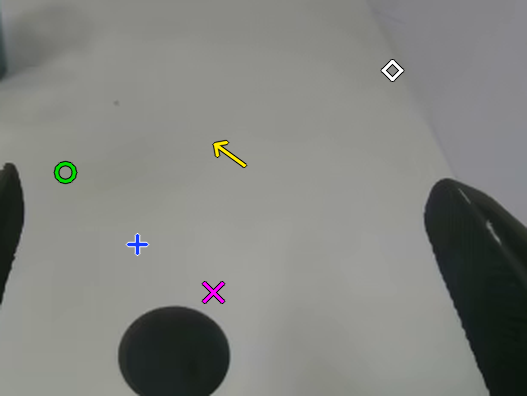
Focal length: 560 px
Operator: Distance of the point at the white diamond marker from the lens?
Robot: 510 mm.
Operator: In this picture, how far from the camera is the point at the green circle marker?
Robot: 371 mm.
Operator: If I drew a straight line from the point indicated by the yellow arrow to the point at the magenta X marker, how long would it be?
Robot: 132 mm.
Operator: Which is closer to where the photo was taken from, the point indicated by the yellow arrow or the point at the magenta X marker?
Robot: The point at the magenta X marker.
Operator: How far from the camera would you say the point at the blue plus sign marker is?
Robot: 334 mm.
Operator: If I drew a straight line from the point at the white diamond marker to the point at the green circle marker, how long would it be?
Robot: 298 mm.
